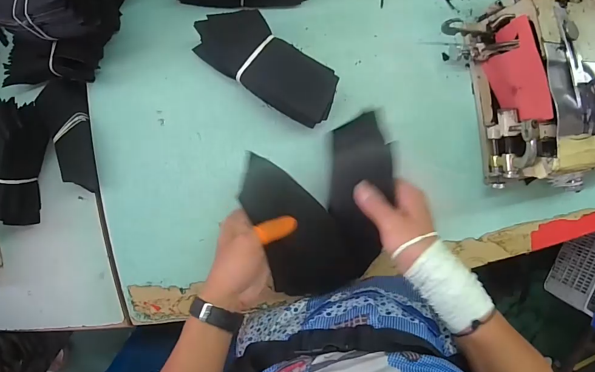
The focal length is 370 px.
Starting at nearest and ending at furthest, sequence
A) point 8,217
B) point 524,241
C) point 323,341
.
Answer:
point 323,341, point 8,217, point 524,241

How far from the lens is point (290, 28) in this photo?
445 mm

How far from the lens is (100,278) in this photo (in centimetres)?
46.0

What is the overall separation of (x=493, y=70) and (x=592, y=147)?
6.79 inches

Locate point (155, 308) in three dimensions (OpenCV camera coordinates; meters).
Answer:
(-0.192, 0.165, 0.460)

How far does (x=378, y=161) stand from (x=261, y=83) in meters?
0.153

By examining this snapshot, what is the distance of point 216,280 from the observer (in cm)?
36.3

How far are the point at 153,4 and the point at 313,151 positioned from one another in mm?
288

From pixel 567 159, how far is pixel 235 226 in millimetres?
389

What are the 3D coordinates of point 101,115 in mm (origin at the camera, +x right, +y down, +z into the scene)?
(-254, -94, 431)

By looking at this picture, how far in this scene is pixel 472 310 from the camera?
31.8cm

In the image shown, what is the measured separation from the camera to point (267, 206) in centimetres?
40.0

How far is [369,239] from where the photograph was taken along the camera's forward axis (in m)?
0.426

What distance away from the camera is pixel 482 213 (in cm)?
49.0

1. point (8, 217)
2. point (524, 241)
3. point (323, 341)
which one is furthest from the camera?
point (524, 241)

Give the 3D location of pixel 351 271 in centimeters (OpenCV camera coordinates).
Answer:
(6.4, 10.1, 43.2)

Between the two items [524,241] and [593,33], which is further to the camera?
[524,241]

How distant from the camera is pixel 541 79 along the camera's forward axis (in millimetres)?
349

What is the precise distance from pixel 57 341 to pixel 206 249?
1.943 ft

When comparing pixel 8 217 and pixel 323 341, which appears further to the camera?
pixel 8 217

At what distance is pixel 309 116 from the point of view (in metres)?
0.400

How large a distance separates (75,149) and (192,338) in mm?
283
